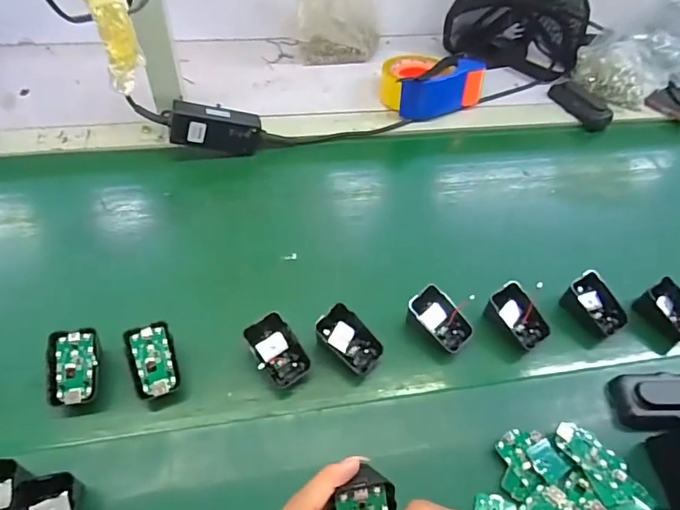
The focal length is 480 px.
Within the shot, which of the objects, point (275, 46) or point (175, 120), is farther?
point (275, 46)

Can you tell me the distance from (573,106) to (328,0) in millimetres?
430

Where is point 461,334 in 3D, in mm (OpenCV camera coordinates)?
(129, 85, 507)

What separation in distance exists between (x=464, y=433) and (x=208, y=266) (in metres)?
0.326

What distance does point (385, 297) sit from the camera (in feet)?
1.786

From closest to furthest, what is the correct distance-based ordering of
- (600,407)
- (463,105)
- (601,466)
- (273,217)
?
(601,466) < (600,407) < (273,217) < (463,105)

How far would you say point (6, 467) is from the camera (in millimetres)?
370

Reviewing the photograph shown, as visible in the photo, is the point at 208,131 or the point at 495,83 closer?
the point at 208,131

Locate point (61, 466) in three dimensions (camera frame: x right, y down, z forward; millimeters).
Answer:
(-233, 177, 400)

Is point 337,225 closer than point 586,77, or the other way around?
point 337,225

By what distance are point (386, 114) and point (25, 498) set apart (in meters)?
0.651

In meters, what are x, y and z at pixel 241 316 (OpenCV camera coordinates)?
(-0.107, 0.067, 0.520)

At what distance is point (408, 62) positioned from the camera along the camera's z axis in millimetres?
770

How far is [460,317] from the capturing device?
20.07 inches

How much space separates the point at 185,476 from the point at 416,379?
0.236 metres

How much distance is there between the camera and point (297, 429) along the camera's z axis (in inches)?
17.58

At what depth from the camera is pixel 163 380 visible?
0.450m

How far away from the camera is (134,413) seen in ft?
1.479

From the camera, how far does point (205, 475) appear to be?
420mm

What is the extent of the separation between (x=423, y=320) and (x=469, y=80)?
41.7cm

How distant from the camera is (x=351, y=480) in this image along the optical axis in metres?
0.297

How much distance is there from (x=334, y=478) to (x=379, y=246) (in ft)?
1.109

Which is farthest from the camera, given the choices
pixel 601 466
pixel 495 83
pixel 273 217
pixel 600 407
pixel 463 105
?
pixel 495 83
